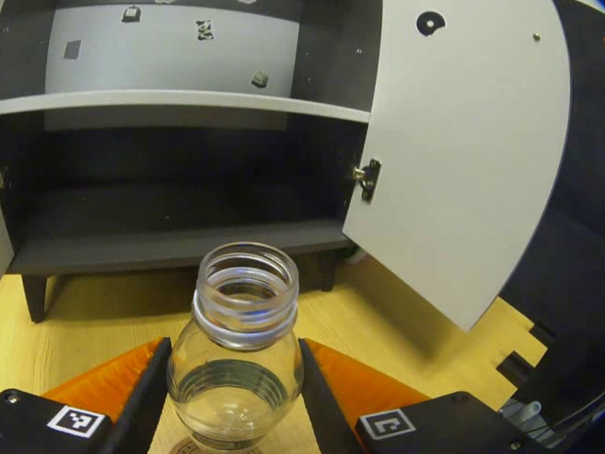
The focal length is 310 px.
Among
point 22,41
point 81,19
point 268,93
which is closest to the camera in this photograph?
point 22,41

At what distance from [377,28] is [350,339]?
48.5 cm

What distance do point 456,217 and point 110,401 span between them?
304 millimetres

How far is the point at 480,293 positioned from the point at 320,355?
20.0cm

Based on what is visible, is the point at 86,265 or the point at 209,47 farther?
the point at 209,47

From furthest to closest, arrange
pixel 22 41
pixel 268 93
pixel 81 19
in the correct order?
pixel 268 93 → pixel 81 19 → pixel 22 41

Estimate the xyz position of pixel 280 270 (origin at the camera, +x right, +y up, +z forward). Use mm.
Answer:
(-8, -19, 117)

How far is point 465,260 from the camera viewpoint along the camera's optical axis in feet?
0.869

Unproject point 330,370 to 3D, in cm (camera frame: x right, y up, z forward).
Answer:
(1.6, -7.2, 12.1)

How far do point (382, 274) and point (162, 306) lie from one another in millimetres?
380

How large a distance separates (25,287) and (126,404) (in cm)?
31.3

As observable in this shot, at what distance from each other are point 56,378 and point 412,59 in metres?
0.576

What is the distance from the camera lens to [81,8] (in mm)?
275

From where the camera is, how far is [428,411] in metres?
0.076

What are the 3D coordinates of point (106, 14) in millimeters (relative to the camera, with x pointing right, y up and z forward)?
(-307, 421, 309)

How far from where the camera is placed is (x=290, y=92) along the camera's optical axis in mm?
559

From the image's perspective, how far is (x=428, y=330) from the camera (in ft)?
1.389

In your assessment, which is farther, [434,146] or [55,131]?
[55,131]

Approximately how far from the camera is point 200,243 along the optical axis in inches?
12.78

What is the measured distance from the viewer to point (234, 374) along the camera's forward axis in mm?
107

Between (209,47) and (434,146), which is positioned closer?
(434,146)

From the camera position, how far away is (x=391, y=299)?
480 mm

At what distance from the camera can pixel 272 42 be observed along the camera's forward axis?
1.596ft
